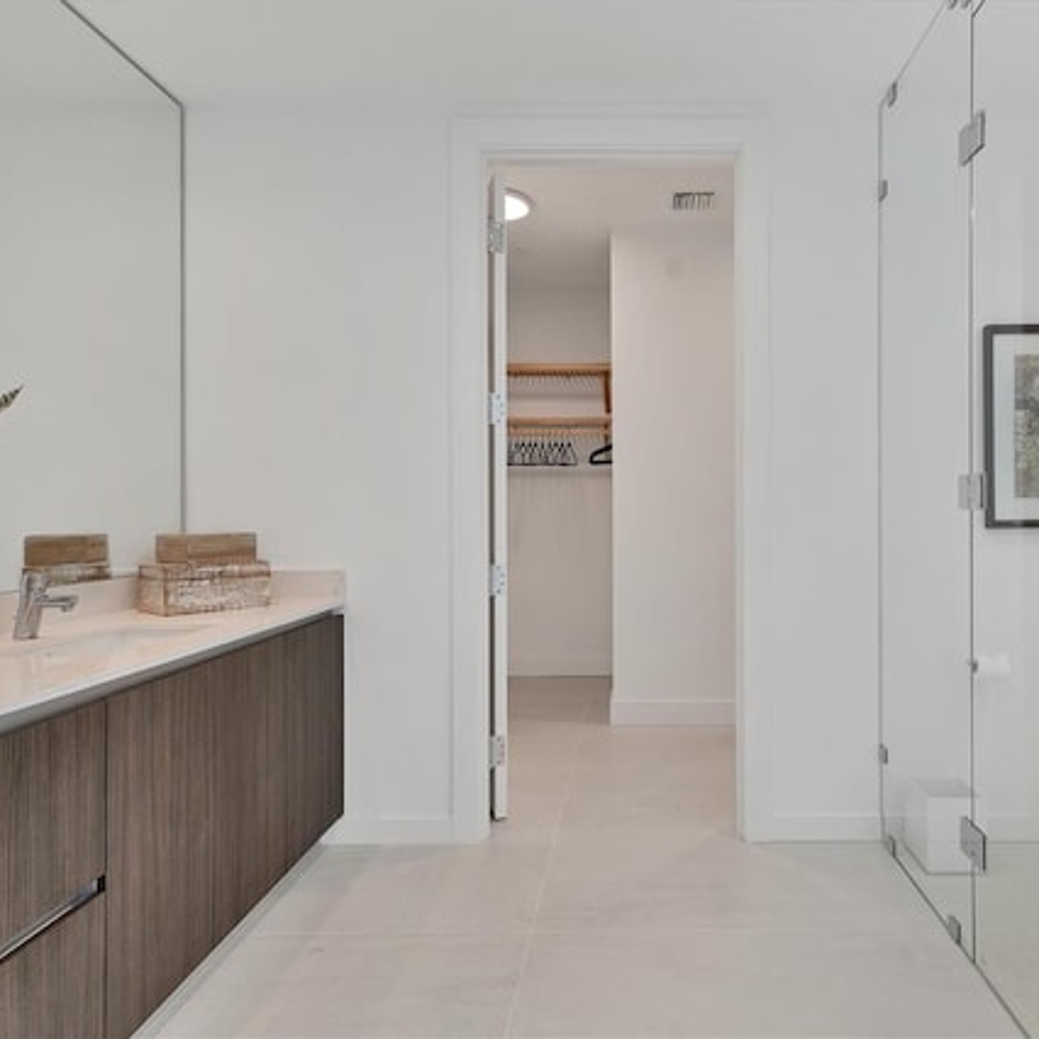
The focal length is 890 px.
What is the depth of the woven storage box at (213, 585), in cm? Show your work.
Edges: (138, 590), (272, 588)
Actual span ≈ 38.1 cm
Span in pixels = √((272 − 138)² + (590 − 588)²) = 134 px
Distance from the camera = focal length × actual span ÷ span in pixels = 890 × 38.1 ÷ 134 = 253.1 cm
